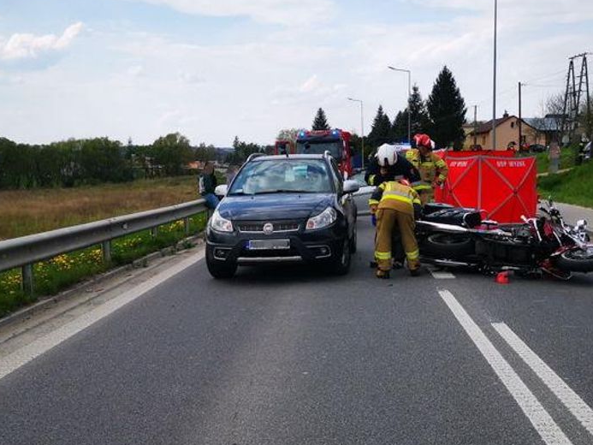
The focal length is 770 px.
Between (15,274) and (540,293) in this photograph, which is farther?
(15,274)

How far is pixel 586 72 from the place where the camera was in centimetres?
6740

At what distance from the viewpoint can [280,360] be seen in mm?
5850

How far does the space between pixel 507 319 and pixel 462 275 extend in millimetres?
3049

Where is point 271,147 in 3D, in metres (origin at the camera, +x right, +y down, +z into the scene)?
(-0.90, -2.75, 28.49)

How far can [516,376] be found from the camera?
5.19 metres

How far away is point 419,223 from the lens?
10.5 meters

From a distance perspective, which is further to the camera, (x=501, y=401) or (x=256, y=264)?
(x=256, y=264)

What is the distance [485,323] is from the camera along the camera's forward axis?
7.03m

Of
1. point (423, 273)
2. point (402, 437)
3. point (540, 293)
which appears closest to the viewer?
point (402, 437)

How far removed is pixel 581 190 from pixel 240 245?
24.2 metres

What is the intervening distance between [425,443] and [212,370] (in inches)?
81.3

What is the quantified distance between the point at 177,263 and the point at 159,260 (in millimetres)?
713

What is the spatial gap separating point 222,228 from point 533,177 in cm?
831

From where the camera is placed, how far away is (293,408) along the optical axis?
4655mm

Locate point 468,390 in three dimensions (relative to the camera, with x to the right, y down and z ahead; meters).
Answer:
(1.11, 1.09, 4.89)

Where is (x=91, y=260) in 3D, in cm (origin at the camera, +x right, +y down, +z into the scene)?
(-315, 59, 1212)

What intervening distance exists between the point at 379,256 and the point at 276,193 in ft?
5.95

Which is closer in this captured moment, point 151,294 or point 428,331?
point 428,331

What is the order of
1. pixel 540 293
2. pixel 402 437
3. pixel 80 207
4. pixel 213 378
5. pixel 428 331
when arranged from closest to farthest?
pixel 402 437 < pixel 213 378 < pixel 428 331 < pixel 540 293 < pixel 80 207

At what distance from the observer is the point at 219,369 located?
564 centimetres

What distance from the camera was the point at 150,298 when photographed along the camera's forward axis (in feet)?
29.4

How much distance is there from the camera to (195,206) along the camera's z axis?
18121 mm
